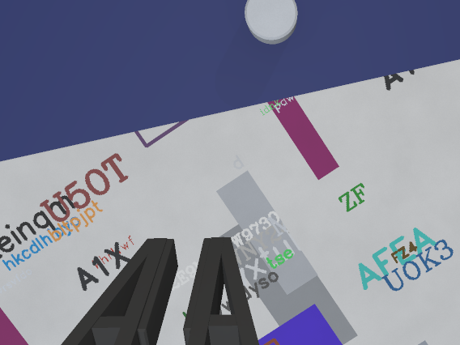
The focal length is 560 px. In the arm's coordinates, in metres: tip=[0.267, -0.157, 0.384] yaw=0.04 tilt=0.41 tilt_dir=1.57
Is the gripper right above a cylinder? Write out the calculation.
Cylinder: at (271, 19)
Spot straight below the gripper: (258, 160)
Gap right in the picture ≈ 0.013 m
Gap up in the picture ≈ 0.094 m
Picture right, in the arm's axes = (cos(yaw), sin(yaw)) = (cos(0.04), sin(0.04)) = (0.999, 0.040)
Picture up, in the arm's axes = (-sin(yaw), cos(yaw)) = (-0.040, 0.999)
Move = gap right · picture right + gap up · picture up = 0.013 · (0.999, 0.040) + 0.094 · (-0.040, 0.999) = (0.009, 0.094) m
Goal = tip + move = (0.267, -0.157) + (0.009, 0.094) = (0.276, -0.063) m
Length of the move = √(0.009² + 0.094²) = 0.094 m
Lined up (within 0.02 m)? 0.094 ≥ 0.02, so no
